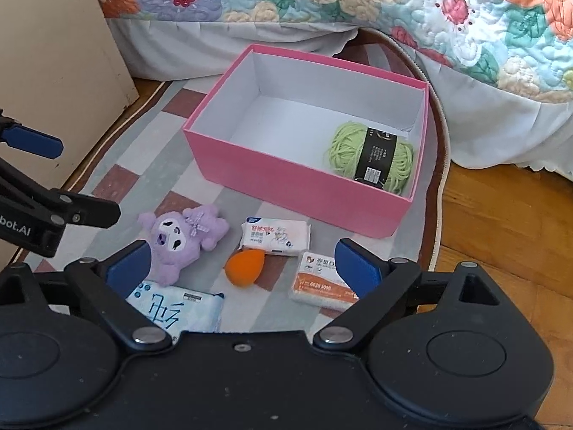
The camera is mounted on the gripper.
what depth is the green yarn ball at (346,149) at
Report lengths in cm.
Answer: About 39.2 centimeters
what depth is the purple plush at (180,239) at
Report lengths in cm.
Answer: About 38.4 centimeters
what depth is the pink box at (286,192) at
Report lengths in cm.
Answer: About 39.1 centimeters
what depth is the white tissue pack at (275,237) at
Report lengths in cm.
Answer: About 38.4 centimeters
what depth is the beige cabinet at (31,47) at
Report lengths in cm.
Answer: About 37.3 centimeters
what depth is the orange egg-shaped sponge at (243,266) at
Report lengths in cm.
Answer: About 35.8 centimeters
